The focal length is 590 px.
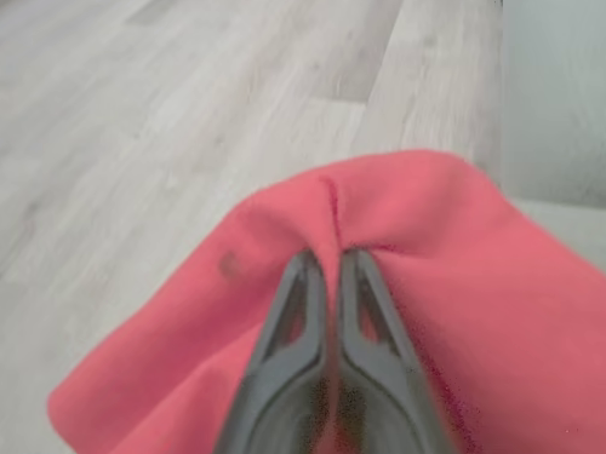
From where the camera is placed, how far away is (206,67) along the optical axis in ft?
4.570

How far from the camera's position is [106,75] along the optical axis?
4.538 feet

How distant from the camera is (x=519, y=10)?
93.7cm

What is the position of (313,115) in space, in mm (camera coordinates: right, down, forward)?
(22, -229, 1210)

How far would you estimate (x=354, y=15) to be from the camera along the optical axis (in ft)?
5.270

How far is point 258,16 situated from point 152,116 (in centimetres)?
56.1

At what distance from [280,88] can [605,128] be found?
2.858 ft

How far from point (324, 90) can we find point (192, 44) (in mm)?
424

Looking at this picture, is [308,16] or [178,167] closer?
[178,167]

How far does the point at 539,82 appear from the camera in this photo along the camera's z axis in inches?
26.51

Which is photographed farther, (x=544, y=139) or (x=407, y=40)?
(x=407, y=40)

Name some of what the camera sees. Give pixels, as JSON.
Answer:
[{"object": "garment", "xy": [524, 384]}]

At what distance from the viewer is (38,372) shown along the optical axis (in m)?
0.763

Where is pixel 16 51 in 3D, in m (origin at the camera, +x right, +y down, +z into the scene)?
(-0.722, -0.445, 1.509)

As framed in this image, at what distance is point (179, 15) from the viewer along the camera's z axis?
1647 mm

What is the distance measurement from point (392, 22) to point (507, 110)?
0.845 metres

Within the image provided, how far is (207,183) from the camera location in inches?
41.28

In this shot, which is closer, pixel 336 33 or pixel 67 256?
pixel 67 256
